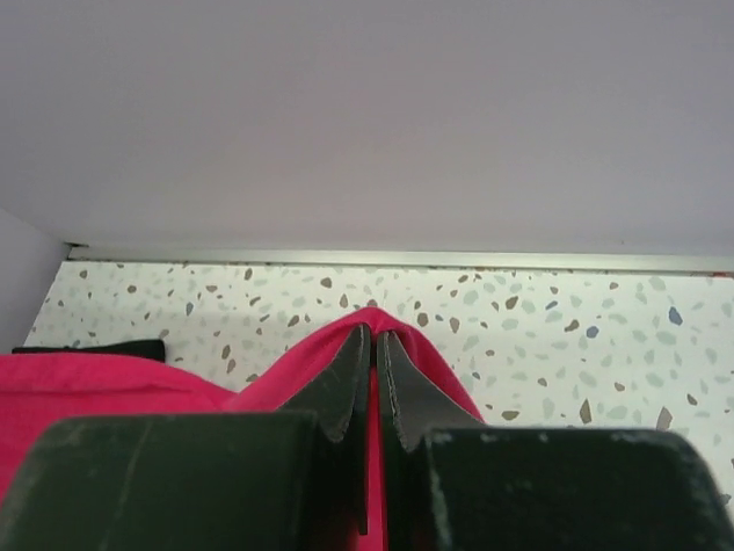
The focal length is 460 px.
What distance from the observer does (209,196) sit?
1.970 feet

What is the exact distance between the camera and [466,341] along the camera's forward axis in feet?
1.799

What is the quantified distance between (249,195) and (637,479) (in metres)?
0.586

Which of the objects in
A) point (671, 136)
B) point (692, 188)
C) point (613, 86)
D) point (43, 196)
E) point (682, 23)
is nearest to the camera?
point (682, 23)

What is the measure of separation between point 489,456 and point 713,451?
0.546 metres

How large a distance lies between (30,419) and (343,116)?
1.306 ft

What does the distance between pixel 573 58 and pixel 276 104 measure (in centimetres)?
25.6

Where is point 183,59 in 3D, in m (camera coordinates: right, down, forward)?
(-0.159, -0.187, 0.399)

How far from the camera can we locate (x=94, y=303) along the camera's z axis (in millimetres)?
740

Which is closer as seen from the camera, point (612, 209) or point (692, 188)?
point (692, 188)

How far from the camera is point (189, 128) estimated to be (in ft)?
1.582

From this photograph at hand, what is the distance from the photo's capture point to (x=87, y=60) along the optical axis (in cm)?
41.9

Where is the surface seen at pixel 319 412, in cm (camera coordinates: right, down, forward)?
(-0.8, 2.4, 8.0)

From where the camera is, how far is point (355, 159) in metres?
0.482

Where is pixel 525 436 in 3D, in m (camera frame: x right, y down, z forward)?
(0.012, 0.012, 0.032)

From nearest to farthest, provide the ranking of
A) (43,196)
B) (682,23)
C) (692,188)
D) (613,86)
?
(682,23) → (613,86) → (692,188) → (43,196)

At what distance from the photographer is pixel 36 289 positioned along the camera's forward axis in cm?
79.9

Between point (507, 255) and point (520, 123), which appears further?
point (507, 255)

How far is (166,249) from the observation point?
0.748 metres

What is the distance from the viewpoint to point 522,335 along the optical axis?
1.749ft

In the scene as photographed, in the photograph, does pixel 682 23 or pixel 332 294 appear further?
pixel 332 294

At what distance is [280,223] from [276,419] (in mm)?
617
